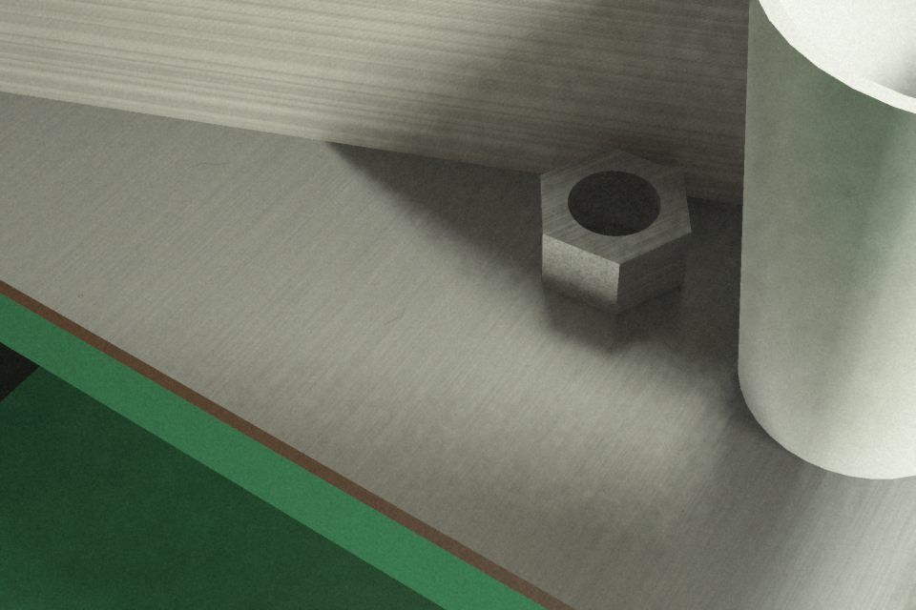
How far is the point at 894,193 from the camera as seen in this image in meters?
0.18

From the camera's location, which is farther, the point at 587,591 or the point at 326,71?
the point at 326,71

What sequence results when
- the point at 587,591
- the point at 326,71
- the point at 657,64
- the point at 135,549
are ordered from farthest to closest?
the point at 135,549 > the point at 326,71 > the point at 657,64 > the point at 587,591

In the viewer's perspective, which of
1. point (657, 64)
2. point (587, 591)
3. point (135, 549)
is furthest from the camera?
point (135, 549)

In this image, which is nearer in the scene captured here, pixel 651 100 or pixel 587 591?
pixel 587 591

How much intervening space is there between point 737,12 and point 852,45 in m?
0.03

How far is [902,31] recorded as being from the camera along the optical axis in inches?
9.20

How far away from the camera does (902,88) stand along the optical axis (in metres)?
0.24

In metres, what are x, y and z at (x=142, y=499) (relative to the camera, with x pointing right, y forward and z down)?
(-0.252, 1.008, 0.156)

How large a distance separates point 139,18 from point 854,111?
0.624 ft

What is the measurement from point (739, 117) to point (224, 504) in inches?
31.02

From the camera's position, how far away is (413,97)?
30.3cm

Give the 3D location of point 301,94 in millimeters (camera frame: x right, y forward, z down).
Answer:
(-39, 312, -52)

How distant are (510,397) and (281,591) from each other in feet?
2.38

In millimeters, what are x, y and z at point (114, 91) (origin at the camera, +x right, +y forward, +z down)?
(-89, 329, -56)

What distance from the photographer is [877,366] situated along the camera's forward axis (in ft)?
0.72

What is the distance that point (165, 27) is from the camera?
0.31 metres

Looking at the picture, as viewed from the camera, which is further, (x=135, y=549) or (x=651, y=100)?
(x=135, y=549)

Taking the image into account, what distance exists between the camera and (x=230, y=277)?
0.29 m

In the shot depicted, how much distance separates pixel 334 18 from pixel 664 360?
109 millimetres

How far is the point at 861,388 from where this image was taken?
0.23 meters

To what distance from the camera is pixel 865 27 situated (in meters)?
0.23

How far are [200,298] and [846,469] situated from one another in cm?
14.5
